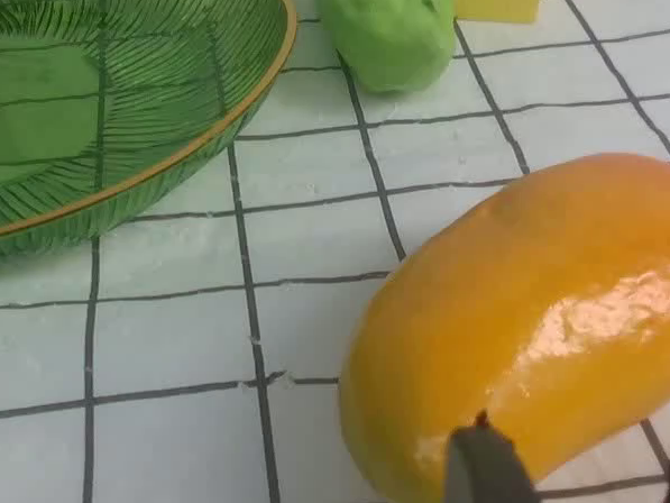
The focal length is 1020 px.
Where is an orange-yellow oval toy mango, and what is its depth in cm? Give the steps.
Pixel: (547, 319)
Edges: (465, 214), (597, 442)
Size in pixels = √((597 - 465)² + (442 - 214)²) = 263 px
Actual size ≈ 6.2 cm
Distance = focal length · actual size / size in pixels = 1020 · 6.2 / 263 = 24.0 cm
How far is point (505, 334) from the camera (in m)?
0.221
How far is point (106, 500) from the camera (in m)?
0.261
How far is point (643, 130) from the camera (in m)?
0.351
